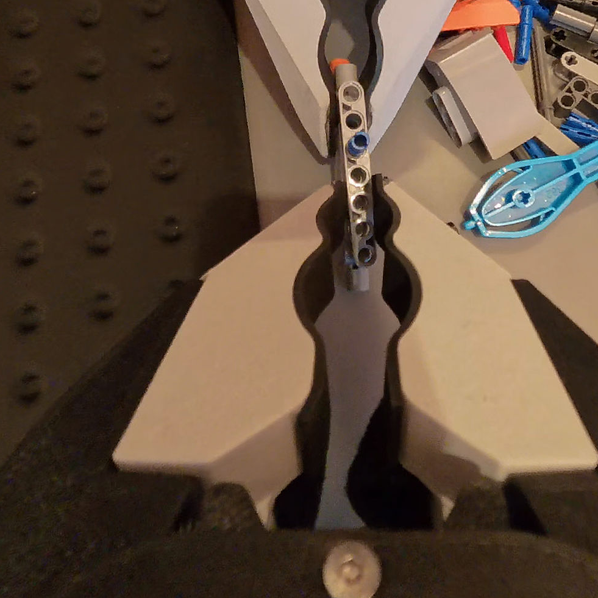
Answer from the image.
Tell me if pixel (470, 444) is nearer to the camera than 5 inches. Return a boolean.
true

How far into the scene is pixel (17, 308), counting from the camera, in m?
0.171

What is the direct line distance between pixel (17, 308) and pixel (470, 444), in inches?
6.1

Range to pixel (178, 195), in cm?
16.8

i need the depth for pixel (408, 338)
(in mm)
81

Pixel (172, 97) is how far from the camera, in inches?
6.8

